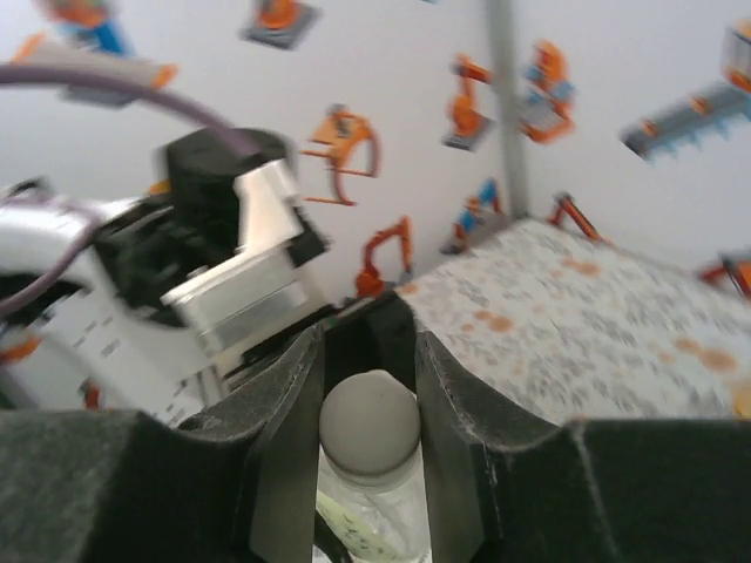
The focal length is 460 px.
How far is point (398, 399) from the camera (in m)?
0.130
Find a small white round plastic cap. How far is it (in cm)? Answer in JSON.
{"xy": [369, 431], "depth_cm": 12.4}
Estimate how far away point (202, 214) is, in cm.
24.4
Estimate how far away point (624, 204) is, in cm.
82.5
